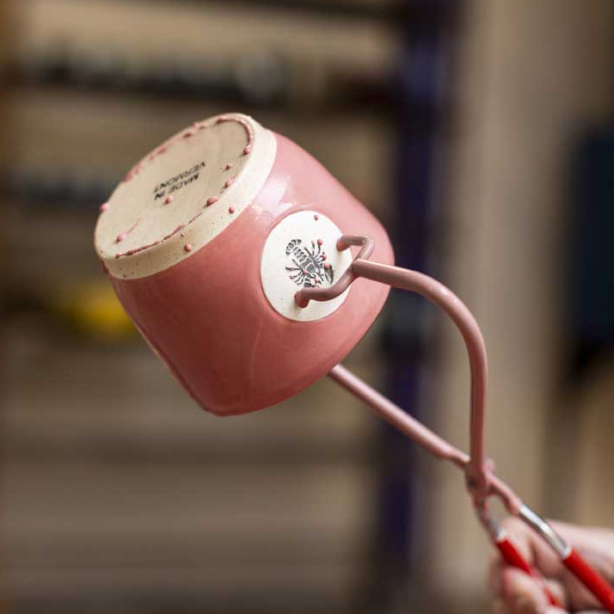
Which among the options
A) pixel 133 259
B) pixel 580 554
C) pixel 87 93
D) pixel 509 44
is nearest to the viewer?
pixel 133 259

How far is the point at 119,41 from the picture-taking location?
8.69ft

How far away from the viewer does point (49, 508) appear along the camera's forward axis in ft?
8.68

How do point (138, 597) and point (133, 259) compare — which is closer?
point (133, 259)

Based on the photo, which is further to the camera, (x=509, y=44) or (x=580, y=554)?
(x=509, y=44)

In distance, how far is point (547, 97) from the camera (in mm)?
3015

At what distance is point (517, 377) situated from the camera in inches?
118

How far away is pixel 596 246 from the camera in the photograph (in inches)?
110

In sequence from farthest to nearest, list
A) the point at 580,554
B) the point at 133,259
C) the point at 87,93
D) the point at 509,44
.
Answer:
the point at 509,44
the point at 87,93
the point at 580,554
the point at 133,259

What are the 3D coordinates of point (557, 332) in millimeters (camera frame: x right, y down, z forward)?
(788, 80, 3023)

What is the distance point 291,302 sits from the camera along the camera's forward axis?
0.47 meters

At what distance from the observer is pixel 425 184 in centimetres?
271

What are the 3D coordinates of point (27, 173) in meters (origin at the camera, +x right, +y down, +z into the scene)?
(-0.69, -0.33, 2.34)

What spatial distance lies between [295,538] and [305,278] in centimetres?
251

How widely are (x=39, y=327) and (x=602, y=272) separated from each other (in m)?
1.60

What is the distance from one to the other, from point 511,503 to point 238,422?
2299 millimetres

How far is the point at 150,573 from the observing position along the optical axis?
107 inches

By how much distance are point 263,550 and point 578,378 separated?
3.51 ft

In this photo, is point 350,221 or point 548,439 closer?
point 350,221

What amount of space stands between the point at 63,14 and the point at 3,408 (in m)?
1.09

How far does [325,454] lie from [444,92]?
106cm

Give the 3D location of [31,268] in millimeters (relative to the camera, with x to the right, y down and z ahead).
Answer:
(-749, -104, 2595)

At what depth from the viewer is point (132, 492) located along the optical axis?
2.72 meters
